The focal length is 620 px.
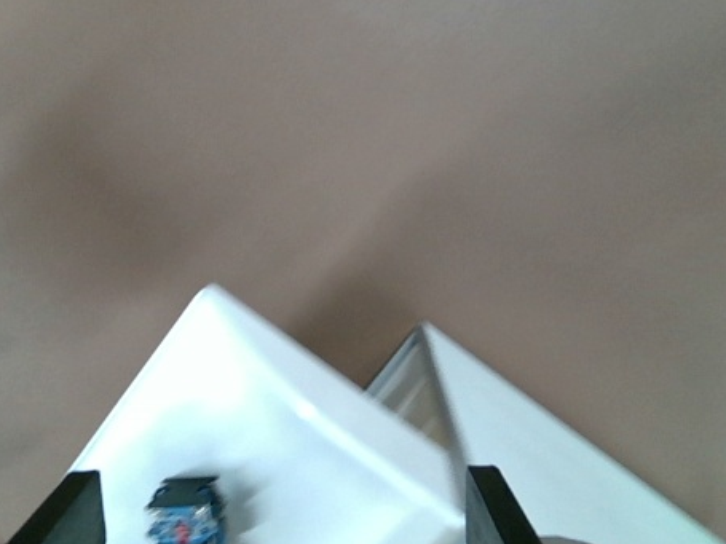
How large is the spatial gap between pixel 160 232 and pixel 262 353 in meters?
0.26

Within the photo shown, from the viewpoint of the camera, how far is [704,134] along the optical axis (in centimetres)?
50.2

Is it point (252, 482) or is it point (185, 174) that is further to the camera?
point (185, 174)

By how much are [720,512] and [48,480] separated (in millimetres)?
630

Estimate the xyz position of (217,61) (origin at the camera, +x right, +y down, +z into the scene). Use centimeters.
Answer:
(-11.6, -16.9, 48.3)

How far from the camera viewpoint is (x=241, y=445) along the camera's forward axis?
0.33 metres

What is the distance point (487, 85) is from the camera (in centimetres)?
49.0

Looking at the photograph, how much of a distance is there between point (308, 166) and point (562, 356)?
27.4 cm

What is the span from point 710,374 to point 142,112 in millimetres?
534

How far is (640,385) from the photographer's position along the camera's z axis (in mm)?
556

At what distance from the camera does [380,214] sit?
1.695ft

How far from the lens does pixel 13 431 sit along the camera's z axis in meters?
0.57

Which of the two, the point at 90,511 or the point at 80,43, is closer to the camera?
the point at 90,511

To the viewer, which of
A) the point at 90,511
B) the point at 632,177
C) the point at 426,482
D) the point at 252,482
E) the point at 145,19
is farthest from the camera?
the point at 632,177

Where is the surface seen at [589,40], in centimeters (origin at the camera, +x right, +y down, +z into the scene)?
(17.5, -18.0, 48.2)

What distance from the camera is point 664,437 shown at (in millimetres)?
570

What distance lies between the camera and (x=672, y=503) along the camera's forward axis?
0.59 meters

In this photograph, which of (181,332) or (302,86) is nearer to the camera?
(181,332)

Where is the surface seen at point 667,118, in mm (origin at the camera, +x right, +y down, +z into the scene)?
(241, -122, 498)

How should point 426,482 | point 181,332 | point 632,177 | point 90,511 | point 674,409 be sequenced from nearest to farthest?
1. point 90,511
2. point 426,482
3. point 181,332
4. point 632,177
5. point 674,409

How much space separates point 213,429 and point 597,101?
1.252 feet

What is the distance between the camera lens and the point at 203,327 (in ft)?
1.03

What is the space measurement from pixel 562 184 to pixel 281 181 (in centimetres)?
23.0
